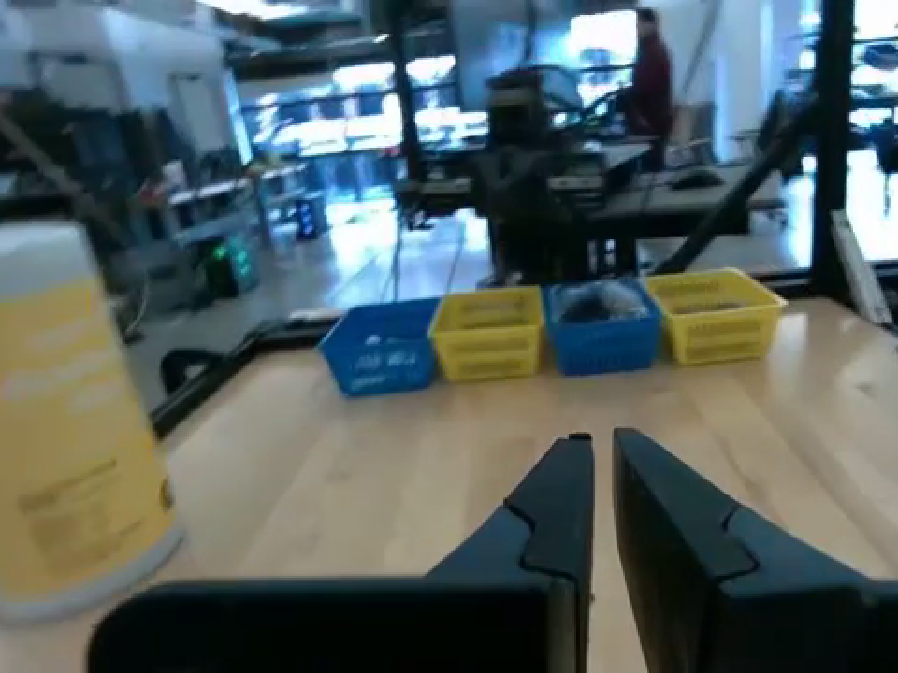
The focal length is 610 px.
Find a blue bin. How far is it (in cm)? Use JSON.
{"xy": [380, 350], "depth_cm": 58.3}
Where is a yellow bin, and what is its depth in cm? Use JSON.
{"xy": [489, 337], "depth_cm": 59.0}
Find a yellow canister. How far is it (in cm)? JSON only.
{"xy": [40, 430], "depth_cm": 32.0}
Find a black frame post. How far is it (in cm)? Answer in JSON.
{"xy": [833, 131], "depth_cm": 67.4}
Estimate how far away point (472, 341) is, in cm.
59.1
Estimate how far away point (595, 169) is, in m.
0.572
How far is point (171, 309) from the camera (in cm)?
452.5
